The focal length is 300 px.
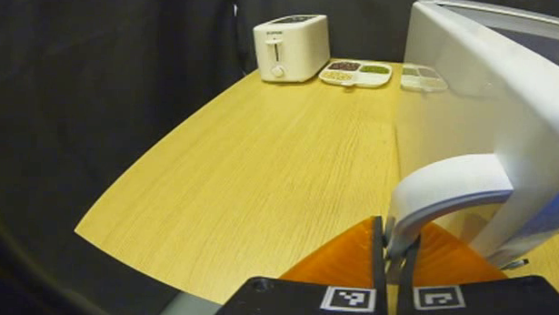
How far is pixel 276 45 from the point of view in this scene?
568mm

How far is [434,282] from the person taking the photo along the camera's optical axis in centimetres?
8.0

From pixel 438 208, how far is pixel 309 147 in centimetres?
33.7

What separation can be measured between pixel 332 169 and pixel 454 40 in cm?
25.7

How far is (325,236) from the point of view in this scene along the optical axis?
28.2cm

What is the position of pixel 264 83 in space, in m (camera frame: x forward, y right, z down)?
(0.642, -0.039, -0.185)

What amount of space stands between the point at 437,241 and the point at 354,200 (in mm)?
216

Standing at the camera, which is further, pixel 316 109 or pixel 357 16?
pixel 357 16

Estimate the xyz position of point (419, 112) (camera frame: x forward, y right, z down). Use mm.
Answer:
(234, 124, -45)

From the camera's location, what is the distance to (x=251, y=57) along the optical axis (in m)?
0.862

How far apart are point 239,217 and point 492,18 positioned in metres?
0.409

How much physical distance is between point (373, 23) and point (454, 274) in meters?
0.711

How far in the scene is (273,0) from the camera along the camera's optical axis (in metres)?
0.692

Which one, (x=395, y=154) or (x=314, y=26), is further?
(x=314, y=26)

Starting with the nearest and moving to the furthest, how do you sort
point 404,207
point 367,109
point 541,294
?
point 541,294
point 404,207
point 367,109

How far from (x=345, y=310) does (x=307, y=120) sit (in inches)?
16.90

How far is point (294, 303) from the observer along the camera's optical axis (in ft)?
0.256

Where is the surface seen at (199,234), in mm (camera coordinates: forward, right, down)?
(308, -95, 96)

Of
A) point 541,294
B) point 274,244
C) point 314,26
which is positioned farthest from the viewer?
point 314,26

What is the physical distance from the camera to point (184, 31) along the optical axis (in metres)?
0.695

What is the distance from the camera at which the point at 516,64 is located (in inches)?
3.03

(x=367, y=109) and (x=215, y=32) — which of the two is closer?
(x=367, y=109)

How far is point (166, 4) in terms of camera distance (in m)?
0.609
